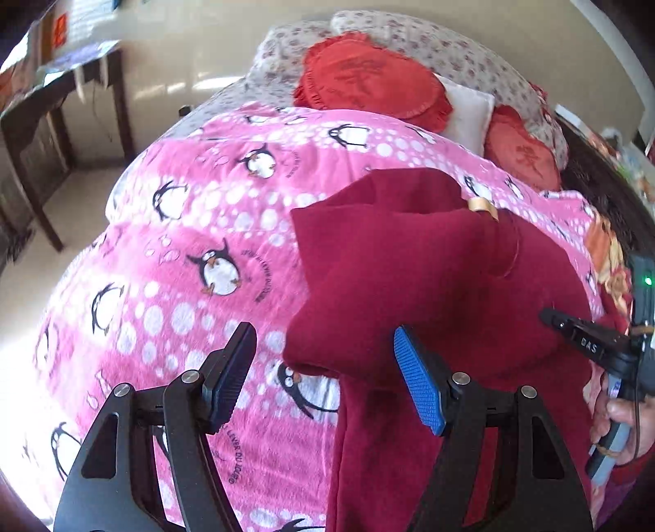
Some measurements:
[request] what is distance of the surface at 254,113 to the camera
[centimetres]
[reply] 43 cm
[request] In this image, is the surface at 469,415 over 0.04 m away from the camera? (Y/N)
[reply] Y
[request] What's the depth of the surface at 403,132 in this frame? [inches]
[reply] 12 in
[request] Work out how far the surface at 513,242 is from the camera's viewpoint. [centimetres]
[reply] 23 cm
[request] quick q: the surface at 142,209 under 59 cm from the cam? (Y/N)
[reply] Y
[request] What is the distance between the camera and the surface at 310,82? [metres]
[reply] 0.56 m
